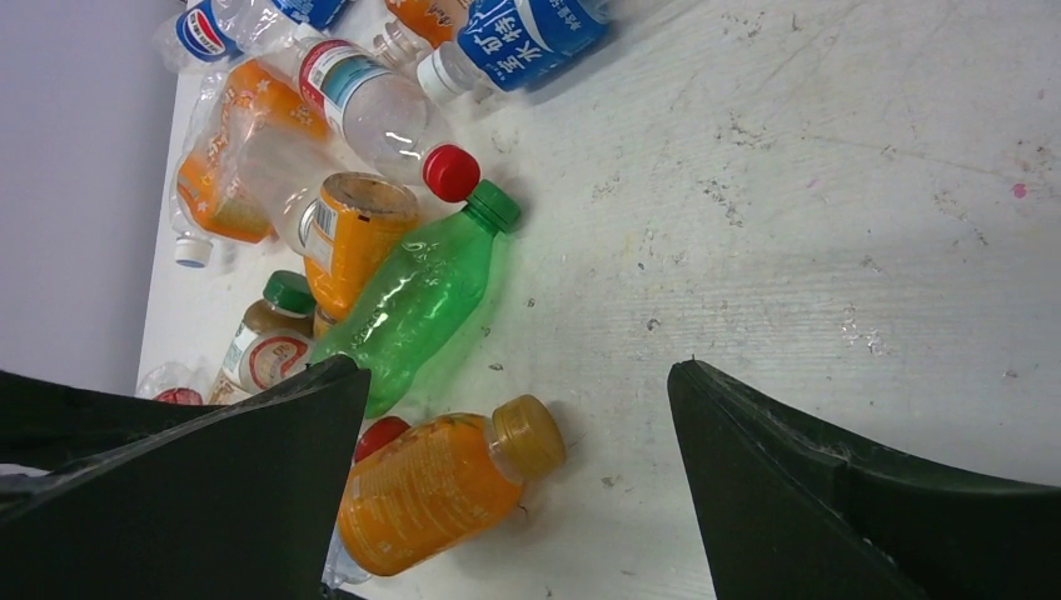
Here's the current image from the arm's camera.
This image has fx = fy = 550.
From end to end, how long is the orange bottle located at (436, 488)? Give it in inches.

About 4.8 inches.

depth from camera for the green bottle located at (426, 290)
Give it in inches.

Its depth is about 12.0 inches.

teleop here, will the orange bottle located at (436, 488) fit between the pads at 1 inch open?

no

